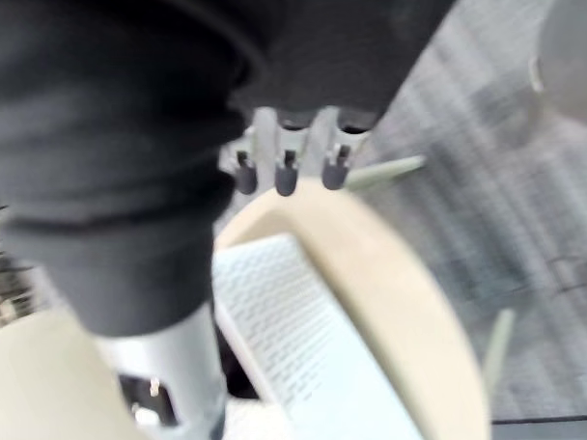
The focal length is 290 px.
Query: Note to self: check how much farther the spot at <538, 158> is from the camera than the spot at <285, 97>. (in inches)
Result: 16.3
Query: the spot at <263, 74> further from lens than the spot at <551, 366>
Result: no
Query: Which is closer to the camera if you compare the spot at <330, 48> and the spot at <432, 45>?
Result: spot at <330, 48>
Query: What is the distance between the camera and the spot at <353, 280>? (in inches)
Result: 10.6
